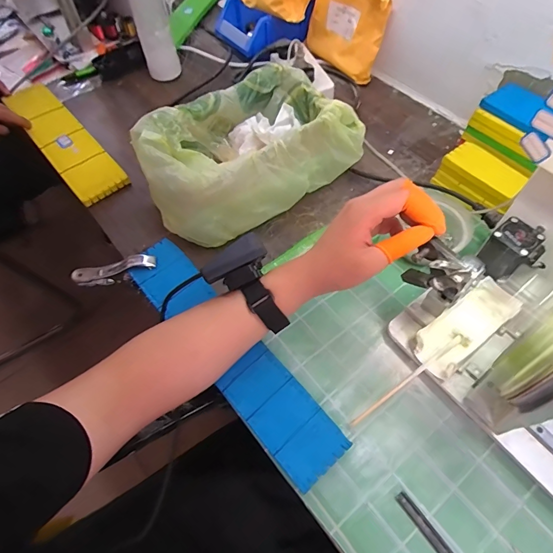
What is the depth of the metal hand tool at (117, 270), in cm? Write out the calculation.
Opposite edges: (73, 281), (156, 261)
True size across the line of sight ≈ 11.5 cm
Size in the image = √((156 - 73)² + (281 - 261)²) = 85 px
Focal length ≈ 380 px
Distance = focal length · true size / size in the image = 380 · 11.5 / 85 = 51.4 cm
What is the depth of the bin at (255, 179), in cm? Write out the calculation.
Opposite edges: (153, 202), (348, 104)
True size across the line of sight ≈ 31.4 cm
Size in the image = √((348 - 153)² + (202 - 104)²) = 218 px
Distance = focal length · true size / size in the image = 380 · 31.4 / 218 = 54.7 cm
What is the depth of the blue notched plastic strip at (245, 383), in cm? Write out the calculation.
Opposite edges: (149, 247), (327, 470)
True size across the line of sight ≈ 33.9 cm
Size in the image = √((327 - 149)² + (470 - 247)²) = 285 px
Distance = focal length · true size / size in the image = 380 · 33.9 / 285 = 45.2 cm
